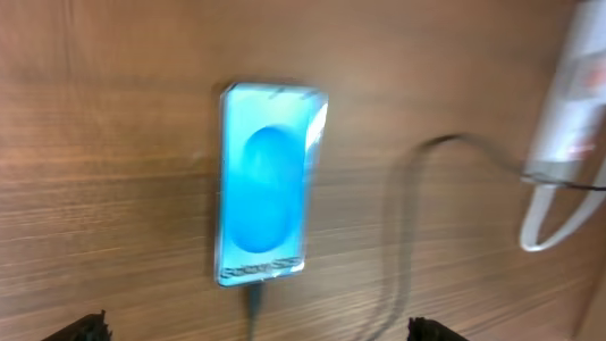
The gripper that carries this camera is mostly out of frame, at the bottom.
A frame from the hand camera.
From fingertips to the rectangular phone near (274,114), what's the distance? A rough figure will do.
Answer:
18 centimeters.
